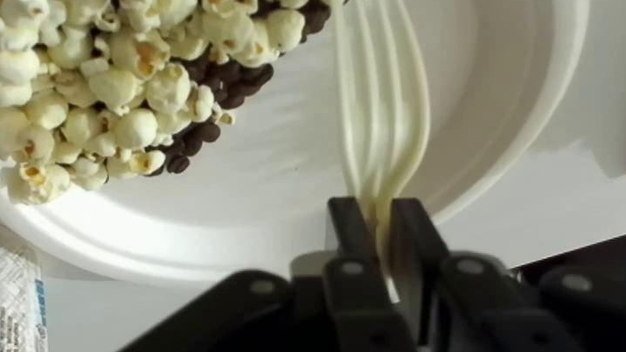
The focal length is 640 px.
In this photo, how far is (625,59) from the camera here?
0.893ft

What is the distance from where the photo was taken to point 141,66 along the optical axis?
0.595ft

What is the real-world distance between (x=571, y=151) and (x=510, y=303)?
0.729 ft

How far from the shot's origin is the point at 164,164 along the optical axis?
0.810 ft

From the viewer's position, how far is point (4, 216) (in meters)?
0.228

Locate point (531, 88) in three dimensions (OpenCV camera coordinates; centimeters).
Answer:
(8.0, -3.2, 24.3)

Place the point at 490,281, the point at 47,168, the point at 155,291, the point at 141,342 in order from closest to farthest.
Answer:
the point at 141,342 → the point at 490,281 → the point at 47,168 → the point at 155,291

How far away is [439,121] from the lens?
0.886 ft

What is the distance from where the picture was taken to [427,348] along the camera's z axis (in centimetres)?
13.8

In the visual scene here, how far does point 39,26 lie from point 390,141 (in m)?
0.102

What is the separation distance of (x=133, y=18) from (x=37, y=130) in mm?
50

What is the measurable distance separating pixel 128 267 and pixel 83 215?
3.5 cm

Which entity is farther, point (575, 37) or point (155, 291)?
point (155, 291)

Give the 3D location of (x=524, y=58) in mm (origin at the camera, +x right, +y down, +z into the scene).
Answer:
(75, -42, 235)

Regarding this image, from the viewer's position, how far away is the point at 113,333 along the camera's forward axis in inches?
14.25

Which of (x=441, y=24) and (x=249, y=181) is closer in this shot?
(x=441, y=24)

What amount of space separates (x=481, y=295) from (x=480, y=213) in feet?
0.751

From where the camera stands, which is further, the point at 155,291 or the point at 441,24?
the point at 155,291

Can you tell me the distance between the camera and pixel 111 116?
205 millimetres

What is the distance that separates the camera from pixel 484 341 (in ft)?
0.346

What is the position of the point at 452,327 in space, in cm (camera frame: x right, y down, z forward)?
(2.6, 2.8, 12.4)

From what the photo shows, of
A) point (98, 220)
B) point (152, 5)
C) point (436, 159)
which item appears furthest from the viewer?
point (436, 159)

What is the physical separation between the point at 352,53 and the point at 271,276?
0.082 metres
